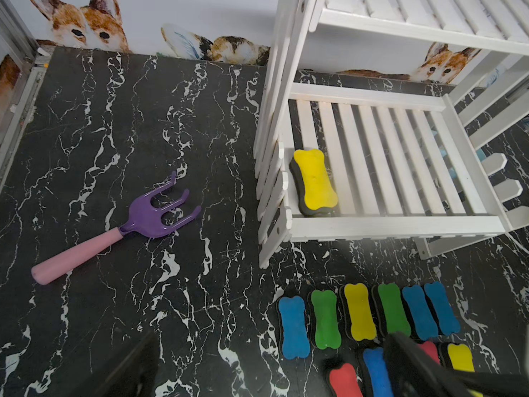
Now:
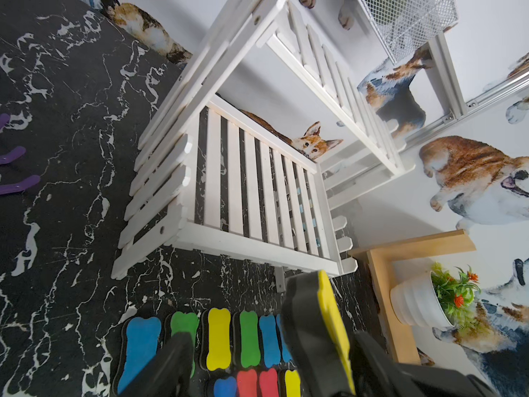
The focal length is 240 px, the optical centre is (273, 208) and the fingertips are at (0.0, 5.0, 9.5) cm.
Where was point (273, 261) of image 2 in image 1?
[399, 234]
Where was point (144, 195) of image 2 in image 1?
[265, 198]
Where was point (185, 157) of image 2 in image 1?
[281, 162]
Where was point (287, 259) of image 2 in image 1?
[417, 229]
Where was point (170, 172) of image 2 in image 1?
[275, 177]
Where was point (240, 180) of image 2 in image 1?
[342, 157]
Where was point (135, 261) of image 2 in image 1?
[272, 252]
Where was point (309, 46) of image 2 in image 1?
out of view
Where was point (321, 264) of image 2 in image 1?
[471, 224]
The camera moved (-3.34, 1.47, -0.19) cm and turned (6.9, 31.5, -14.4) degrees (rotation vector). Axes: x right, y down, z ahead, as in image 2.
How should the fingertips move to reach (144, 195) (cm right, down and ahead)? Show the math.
Match in image 1: (265, 198)
Lens distortion: small
With the camera's turn undone = (265, 198) rotated by (-6.9, -31.5, 14.4) degrees = (116, 207)
Disparity in x = 116 − 144 = -28 px
Pixels from centre = 116 − 273 = -157 px
Depth = (focal length × move right − pixels from centre × move ahead) ÷ disparity = (240 × (-3.34) − (-157) × (-0.19)) ÷ (-28) = (-801.6 − 29.83) ÷ (-28) = -831.43 ÷ (-28) = 29.7 cm
Right of the camera = (x − centre x) × depth ÷ focal length = (144 − 273) × 29.7 ÷ 240 = -16.0 cm
Down from the camera = (y − centre y) × depth ÷ focal length = (195 − 208) × 29.7 ÷ 240 = -1.6 cm
Offset = (right, down, depth) − fingertips = (-16.0, -1.6, 29.7) − (0.0, 5.0, 9.5) = (-16.0, -6.6, 20.2) cm
Between the fingers? no
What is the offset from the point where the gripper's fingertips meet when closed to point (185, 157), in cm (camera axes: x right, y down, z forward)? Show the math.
Match in image 1: (281, 162)
Lens distortion: small
With the camera's turn undone = (281, 162) rotated by (-6.9, -31.5, 14.4) degrees = (149, 173)
Disparity in x = 149 − 185 = -36 px
Pixels from centre = 149 − 273 = -124 px
Depth = (focal length × move right − pixels from centre × move ahead) ÷ disparity = (240 × (-3.34) − (-124) × (-0.19)) ÷ (-36) = (-801.6 − 23.56) ÷ (-36) = -825.16 ÷ (-36) = 22.9 cm
Right of the camera ≈ -8.3 cm
Down from the camera ≈ -4.6 cm
Offset = (right, down, depth) − fingertips = (-8.3, -4.6, 22.9) − (0.0, 5.0, 9.5) = (-8.3, -9.6, 13.4) cm
Between the fingers? no
